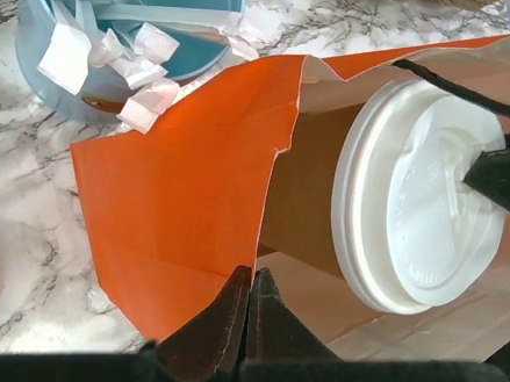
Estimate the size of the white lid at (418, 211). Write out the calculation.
Actual span ≈ 8.5 cm
Edges: (418, 80), (418, 311)
Apparent span = 311 - 80 = 231 px
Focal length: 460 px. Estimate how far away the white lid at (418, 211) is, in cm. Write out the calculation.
Depth = focal length × actual span / apparent span = 460 × 8.5 / 231 = 16.9 cm
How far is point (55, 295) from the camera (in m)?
0.343
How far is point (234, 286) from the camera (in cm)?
12.4
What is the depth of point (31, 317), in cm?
33.6
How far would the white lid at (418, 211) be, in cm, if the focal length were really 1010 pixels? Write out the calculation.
Depth = focal length × actual span / apparent span = 1010 × 8.5 / 231 = 37.2 cm
